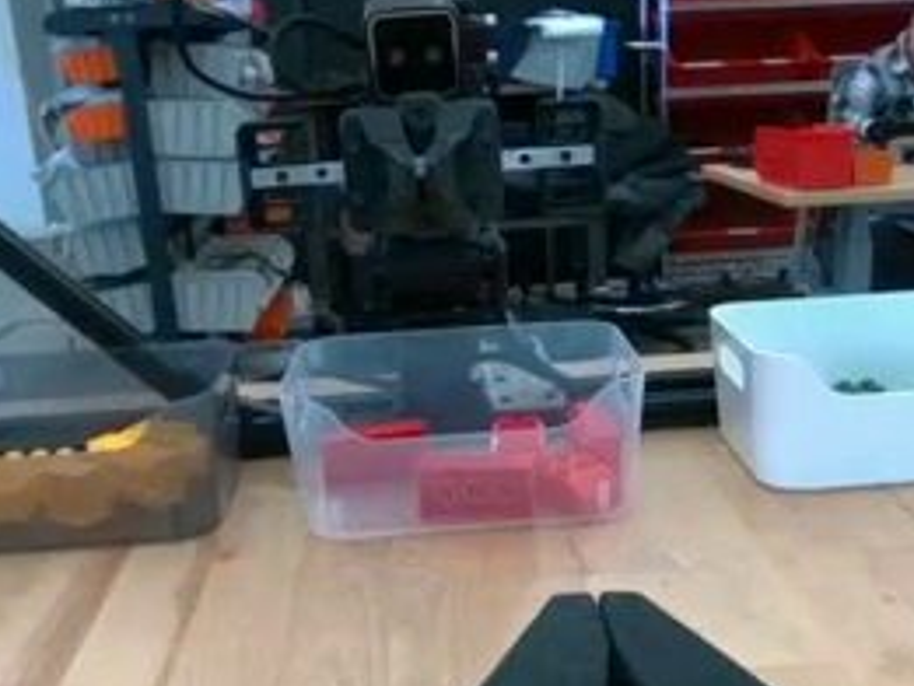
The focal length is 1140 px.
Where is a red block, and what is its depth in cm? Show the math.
Location: (471, 488)
Opposite edges: (418, 488), (530, 488)
Span in pixels = 530 - 418 = 112 px
Physical span ~ 5.6 cm
Depth = focal length * physical span / span in pixels = 1140 * 5.6 / 112 = 57.0 cm
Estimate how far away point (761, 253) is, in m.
3.722
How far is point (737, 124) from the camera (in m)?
3.895
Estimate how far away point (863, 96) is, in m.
2.714
